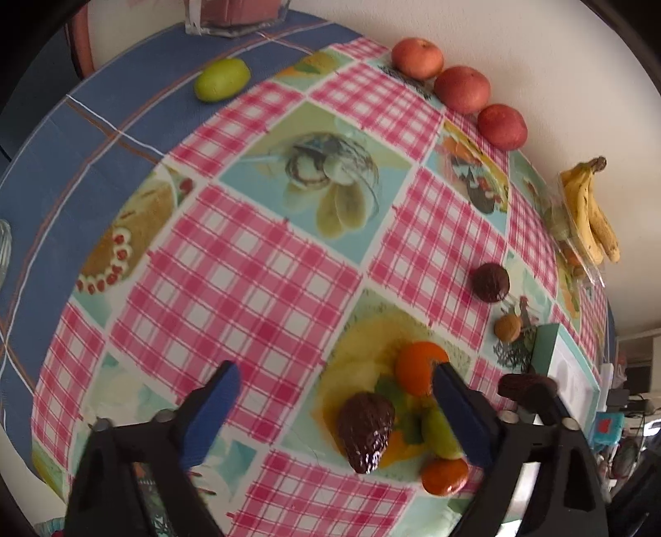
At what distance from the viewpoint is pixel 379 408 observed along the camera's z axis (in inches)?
4.90

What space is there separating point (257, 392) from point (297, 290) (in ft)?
0.21

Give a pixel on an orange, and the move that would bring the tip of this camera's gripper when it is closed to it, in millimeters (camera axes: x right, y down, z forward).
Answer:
(416,365), offset (48, 9, 9)

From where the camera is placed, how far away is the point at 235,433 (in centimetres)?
12.3

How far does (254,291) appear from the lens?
0.14 meters

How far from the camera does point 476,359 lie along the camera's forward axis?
0.18 m

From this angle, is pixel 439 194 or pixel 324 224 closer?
pixel 324 224

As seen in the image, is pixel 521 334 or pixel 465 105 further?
pixel 465 105

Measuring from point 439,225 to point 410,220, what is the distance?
31 mm

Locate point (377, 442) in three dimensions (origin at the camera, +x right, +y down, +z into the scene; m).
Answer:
(0.023, 0.082, 0.119)

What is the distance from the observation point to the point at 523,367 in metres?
0.20

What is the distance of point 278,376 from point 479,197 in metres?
0.25

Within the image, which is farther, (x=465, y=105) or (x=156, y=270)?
(x=465, y=105)

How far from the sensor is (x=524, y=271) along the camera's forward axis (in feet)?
0.73

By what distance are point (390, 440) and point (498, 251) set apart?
0.654 ft

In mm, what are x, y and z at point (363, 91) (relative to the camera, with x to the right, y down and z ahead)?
(29, -206, 201)

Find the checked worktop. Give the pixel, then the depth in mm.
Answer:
[257, 280], 144 mm

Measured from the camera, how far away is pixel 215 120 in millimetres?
153

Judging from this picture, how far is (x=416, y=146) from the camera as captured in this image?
0.20 meters

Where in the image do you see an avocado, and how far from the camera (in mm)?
(364, 434), 119 mm
